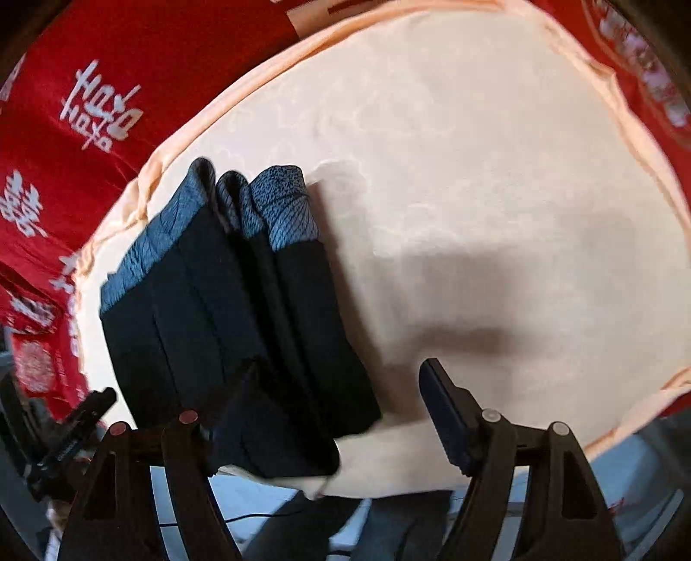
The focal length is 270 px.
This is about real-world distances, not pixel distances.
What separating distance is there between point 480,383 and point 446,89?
0.22 meters

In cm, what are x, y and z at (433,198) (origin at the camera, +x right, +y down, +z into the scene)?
(6.2, -6.1, 15.9)

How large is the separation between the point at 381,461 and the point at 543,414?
0.14 metres

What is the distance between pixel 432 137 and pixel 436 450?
0.23 metres

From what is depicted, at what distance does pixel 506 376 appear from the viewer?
0.14m

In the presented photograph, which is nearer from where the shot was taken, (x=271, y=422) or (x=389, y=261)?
(x=271, y=422)

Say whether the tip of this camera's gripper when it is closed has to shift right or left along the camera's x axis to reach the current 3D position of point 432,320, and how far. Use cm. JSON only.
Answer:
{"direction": "right", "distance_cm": 5.8}

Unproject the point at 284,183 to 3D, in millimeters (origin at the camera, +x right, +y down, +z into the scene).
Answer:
(-33, -65, 148)

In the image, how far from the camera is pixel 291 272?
136 mm

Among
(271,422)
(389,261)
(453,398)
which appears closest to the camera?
(453,398)

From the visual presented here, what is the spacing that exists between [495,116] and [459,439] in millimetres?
207

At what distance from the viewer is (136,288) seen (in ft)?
0.58

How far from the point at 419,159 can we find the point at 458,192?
3.7 centimetres

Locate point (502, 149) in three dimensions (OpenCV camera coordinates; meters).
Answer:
(0.114, -0.099, 0.139)

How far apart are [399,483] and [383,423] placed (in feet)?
0.26

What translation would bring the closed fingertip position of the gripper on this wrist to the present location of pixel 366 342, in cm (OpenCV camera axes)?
(1.7, -0.2, 4.8)

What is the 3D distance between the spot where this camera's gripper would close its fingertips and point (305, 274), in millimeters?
50

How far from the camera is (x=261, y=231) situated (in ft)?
0.45

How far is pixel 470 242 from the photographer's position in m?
0.15

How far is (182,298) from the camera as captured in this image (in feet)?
0.47

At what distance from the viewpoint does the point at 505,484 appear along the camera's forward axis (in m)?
0.04

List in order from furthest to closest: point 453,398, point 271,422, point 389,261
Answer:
point 389,261 → point 271,422 → point 453,398

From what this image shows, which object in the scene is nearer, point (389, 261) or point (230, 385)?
point (230, 385)

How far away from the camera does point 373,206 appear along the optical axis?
175 millimetres

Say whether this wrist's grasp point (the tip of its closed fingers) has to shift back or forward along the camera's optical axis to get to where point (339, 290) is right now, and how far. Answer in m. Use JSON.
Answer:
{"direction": "forward", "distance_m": 0.054}

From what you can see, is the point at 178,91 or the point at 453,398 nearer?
the point at 453,398

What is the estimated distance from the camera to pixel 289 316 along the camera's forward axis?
131mm
